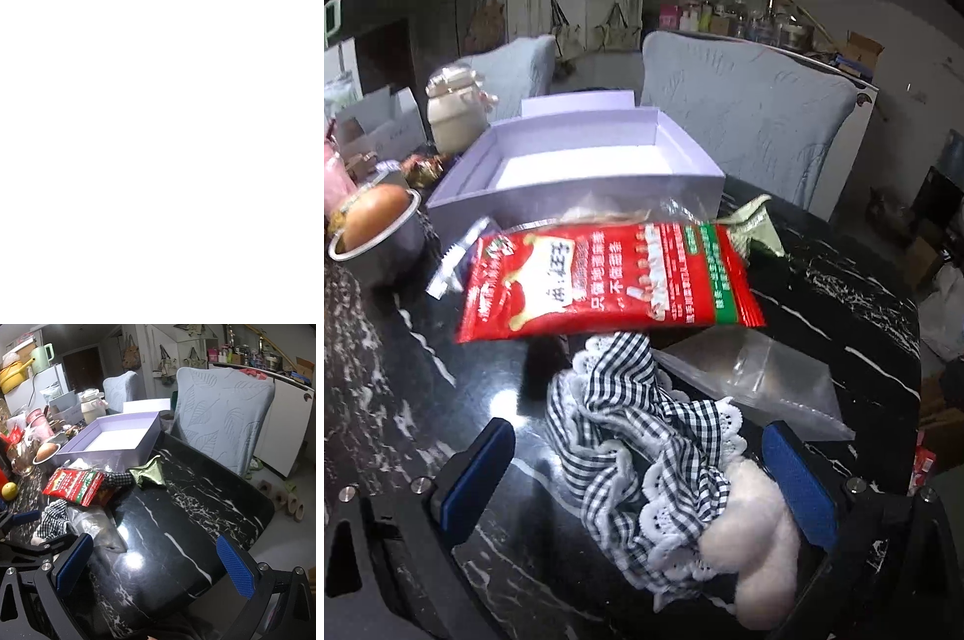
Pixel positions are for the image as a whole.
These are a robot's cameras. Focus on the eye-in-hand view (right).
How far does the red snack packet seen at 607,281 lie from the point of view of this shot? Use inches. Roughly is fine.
5

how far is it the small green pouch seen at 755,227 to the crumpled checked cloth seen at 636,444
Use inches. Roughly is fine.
8

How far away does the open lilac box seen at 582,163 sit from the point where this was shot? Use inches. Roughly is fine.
12

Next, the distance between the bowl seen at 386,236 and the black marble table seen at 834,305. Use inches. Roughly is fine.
14

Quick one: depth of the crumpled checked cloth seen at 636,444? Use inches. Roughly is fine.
4

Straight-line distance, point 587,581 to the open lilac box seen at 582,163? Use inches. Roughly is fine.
15

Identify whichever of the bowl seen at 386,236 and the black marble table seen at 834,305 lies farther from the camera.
black marble table

